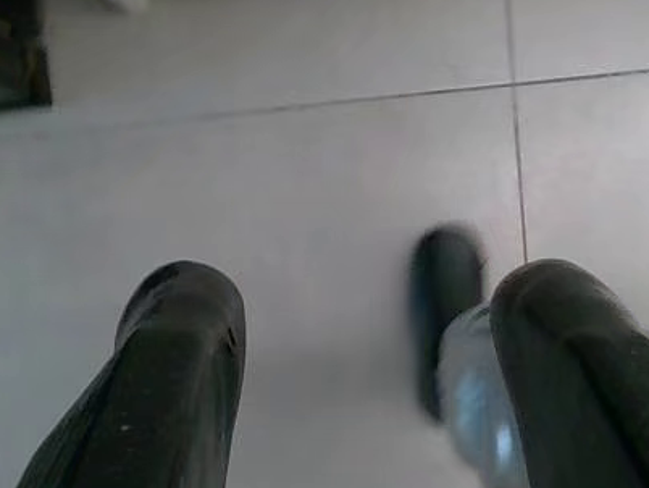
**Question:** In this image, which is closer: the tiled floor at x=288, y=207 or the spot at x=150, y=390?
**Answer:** The spot at x=150, y=390.

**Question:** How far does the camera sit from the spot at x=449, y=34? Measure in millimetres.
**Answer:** Roughly 632 mm.

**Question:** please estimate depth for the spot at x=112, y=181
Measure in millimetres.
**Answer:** Roughly 656 mm.

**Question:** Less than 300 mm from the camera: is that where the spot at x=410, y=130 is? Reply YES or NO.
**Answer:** NO.

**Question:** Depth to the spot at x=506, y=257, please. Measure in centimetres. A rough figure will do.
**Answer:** Roughly 63 cm.

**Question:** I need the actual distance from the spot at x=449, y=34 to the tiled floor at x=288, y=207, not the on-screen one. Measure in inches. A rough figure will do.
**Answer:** Roughly 9 in.

